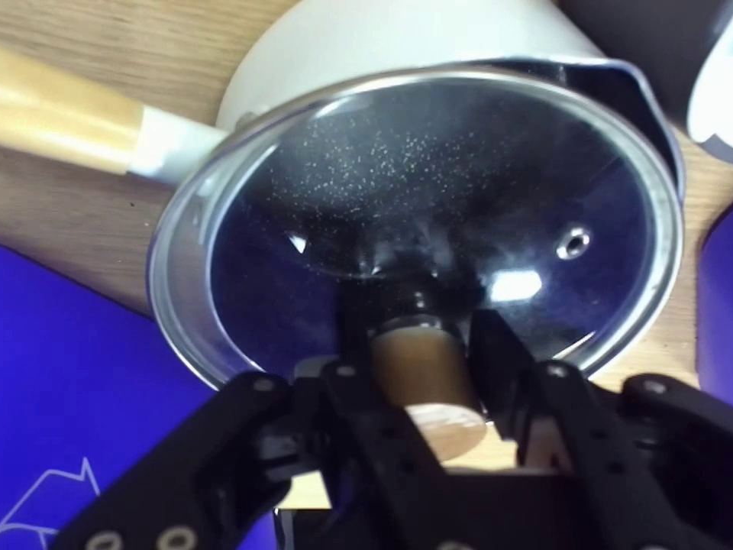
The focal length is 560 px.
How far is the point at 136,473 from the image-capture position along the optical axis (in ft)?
0.292

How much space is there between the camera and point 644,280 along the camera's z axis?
0.177 metres

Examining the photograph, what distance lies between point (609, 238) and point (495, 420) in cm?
6.6

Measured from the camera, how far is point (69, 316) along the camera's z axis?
24.4 centimetres

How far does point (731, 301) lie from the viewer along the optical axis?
0.329m

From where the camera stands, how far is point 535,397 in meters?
0.120

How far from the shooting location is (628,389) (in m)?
0.125

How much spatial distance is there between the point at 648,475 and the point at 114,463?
196mm

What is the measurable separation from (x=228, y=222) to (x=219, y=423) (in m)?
0.067

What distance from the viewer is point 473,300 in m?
0.178

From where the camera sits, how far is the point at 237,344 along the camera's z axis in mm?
177

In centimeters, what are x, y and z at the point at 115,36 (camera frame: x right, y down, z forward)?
(-9.4, -8.9, 20.3)

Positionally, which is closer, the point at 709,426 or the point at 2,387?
the point at 709,426

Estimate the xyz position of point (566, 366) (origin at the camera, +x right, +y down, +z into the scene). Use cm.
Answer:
(4.6, 2.1, 13.3)

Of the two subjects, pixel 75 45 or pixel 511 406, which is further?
pixel 75 45

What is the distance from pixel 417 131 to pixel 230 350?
0.293 ft

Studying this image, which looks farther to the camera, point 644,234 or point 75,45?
point 75,45
